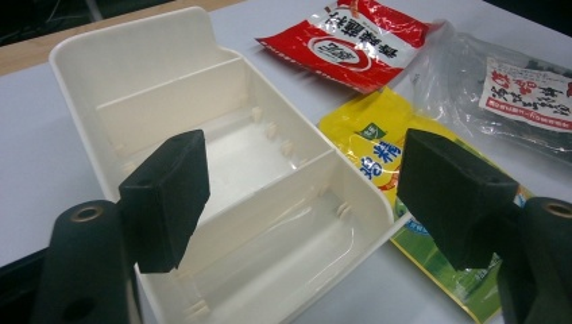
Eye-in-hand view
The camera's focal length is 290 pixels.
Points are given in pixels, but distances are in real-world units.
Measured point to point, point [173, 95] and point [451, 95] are twenty-nine centimetres apart.
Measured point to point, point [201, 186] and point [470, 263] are eight centimetres apart.
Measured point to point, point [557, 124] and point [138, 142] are thirty-nine centimetres apart.
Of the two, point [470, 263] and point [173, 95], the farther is point [173, 95].
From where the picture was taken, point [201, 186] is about ten centimetres away.
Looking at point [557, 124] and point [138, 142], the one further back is point [557, 124].
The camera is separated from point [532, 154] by thirty centimetres.
